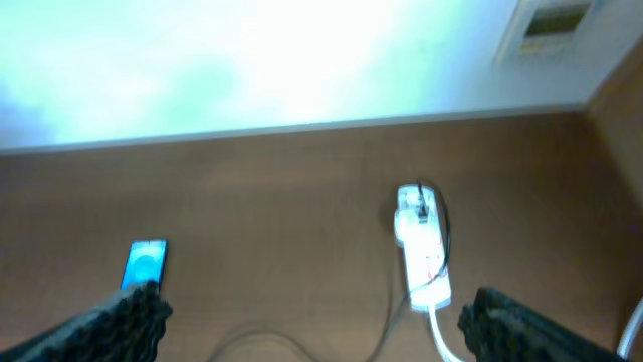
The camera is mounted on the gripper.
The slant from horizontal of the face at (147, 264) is 1 degree.
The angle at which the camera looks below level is 59 degrees.
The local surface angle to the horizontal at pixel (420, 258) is 5 degrees.
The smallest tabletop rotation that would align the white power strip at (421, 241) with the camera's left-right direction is 88 degrees.
